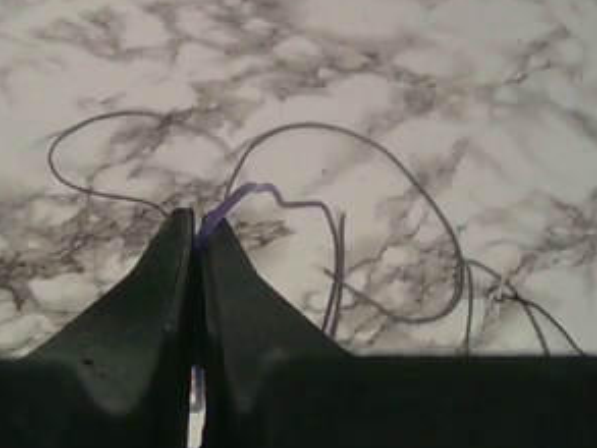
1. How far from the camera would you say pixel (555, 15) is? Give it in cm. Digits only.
78.8
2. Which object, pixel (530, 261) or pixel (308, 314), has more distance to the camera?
pixel (530, 261)
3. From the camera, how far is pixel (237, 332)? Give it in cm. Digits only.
8.9
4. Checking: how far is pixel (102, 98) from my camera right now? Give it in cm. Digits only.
50.9
